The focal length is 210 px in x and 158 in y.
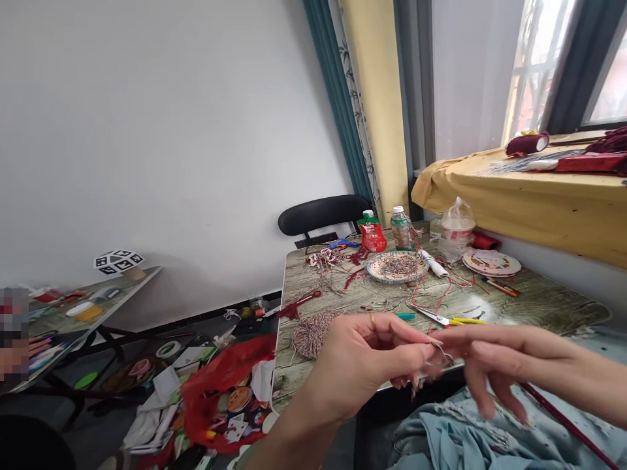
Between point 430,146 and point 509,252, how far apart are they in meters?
0.55

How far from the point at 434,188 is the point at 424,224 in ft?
0.90

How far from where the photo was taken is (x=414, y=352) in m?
0.13

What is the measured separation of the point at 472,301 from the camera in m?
0.43

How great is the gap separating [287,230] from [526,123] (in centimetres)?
132.4

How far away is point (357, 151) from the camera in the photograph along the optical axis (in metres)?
0.86

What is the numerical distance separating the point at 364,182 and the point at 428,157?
12.01 inches

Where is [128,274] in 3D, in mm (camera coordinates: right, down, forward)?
(-933, 273, 1236)

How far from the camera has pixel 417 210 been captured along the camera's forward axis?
0.96 meters

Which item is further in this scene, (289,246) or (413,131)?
(289,246)

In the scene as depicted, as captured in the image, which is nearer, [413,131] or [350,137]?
[413,131]

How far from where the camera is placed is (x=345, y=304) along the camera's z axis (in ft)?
1.80

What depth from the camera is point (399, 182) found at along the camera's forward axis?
2.590 ft

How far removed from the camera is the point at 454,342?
14.7cm

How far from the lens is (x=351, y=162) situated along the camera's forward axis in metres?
0.95

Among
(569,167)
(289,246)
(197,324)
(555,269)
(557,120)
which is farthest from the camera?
(197,324)

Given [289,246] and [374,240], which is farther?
[289,246]

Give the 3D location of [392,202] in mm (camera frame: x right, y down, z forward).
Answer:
(346, -190, 852)

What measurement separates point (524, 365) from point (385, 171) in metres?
0.79

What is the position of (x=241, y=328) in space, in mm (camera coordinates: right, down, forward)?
(-408, 728, 1295)

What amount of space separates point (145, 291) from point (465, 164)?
178.2 centimetres

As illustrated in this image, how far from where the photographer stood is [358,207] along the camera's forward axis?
104.8cm

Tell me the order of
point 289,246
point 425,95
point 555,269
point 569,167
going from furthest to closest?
point 289,246
point 425,95
point 555,269
point 569,167
